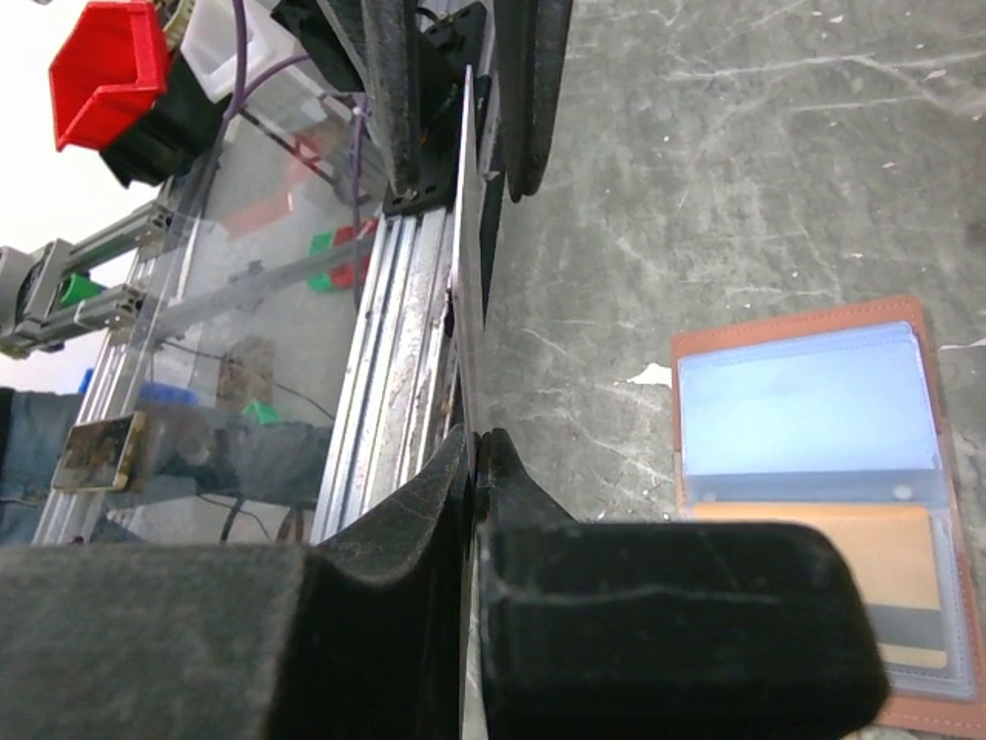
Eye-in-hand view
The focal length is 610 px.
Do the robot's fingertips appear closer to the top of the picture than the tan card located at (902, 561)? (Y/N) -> Y.
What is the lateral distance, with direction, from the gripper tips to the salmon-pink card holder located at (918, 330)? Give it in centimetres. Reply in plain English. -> The left-right offset of the salmon-pink card holder located at (918, 330) with respect to the end effector is 17.2 cm to the right.
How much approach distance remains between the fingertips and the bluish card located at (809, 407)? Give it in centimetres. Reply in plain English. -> The axial distance from the jaws to the bluish card located at (809, 407) is 6.4 cm.
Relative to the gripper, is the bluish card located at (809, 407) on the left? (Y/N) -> N
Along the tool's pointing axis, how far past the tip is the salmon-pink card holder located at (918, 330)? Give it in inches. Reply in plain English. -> Along the tool axis, the salmon-pink card holder located at (918, 330) sits beyond the tool tip by 3.4 in.
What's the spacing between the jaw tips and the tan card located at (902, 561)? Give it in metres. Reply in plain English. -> The distance from the fingertips to the tan card located at (902, 561) is 0.169 m.
